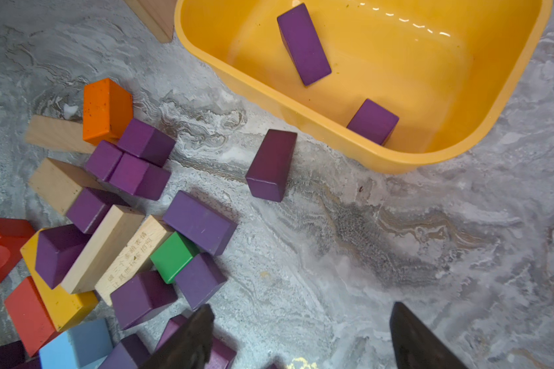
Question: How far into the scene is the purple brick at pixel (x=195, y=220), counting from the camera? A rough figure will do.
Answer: Roughly 20 centimeters.

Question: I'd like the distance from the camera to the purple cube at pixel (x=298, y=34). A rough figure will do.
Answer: I'd estimate 21 centimeters.

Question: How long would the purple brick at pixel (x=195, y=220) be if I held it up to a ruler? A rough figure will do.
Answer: Somewhere around 6 centimeters.

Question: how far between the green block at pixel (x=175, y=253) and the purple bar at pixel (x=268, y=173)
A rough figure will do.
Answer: That's roughly 10 centimeters.

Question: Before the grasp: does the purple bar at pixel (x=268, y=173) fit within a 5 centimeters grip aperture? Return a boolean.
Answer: true

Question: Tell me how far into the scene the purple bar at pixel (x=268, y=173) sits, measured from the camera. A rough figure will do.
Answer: Estimated at 19 centimeters.

